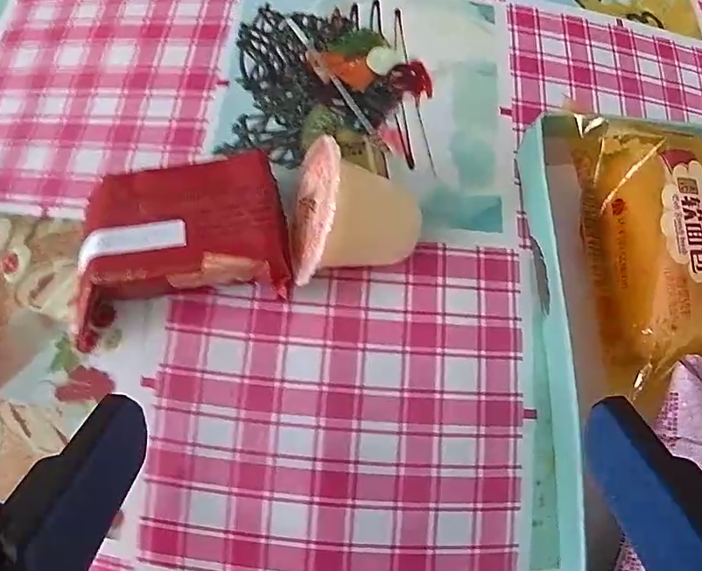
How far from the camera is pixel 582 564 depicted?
13.1 centimetres

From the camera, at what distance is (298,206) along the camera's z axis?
0.18 metres

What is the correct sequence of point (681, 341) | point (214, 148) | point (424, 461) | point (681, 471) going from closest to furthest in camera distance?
point (681, 471), point (681, 341), point (424, 461), point (214, 148)

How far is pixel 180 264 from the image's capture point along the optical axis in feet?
0.53

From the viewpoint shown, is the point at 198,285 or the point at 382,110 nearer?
the point at 198,285

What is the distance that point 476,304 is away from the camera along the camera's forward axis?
0.19 m

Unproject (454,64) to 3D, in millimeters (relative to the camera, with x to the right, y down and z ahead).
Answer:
(45, -96, 217)

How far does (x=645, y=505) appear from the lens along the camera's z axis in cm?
8.2

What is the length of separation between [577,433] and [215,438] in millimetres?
113

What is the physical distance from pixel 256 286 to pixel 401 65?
4.44 inches

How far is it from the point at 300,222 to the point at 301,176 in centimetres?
1.9

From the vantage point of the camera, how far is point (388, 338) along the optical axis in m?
0.18

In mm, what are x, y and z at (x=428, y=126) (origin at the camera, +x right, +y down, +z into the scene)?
(32, -64, 211)

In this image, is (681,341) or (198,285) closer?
(681,341)

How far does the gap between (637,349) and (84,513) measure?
160mm

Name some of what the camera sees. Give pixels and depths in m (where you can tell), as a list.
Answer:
- teal-rimmed tray [542, 313]
- tipped pudding cup [356, 217]: 0.164 m
- yellow bread pack [658, 252]: 0.150 m
- red snack packet [181, 228]: 0.166 m

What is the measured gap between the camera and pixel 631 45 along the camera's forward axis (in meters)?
0.22

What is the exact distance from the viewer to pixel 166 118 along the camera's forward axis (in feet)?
0.68
